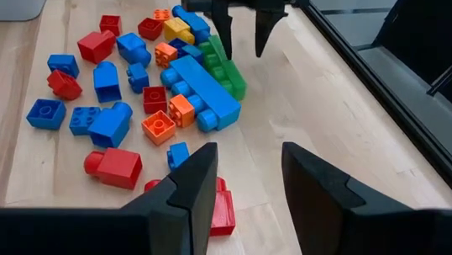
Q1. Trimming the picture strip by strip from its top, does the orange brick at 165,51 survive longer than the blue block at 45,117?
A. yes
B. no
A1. B.

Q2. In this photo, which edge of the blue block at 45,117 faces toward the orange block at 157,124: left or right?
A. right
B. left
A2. A.

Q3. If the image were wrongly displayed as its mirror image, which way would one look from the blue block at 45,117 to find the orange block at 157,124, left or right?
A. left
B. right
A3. A.

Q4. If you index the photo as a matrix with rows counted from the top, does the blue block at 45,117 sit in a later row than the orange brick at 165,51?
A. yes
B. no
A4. A.

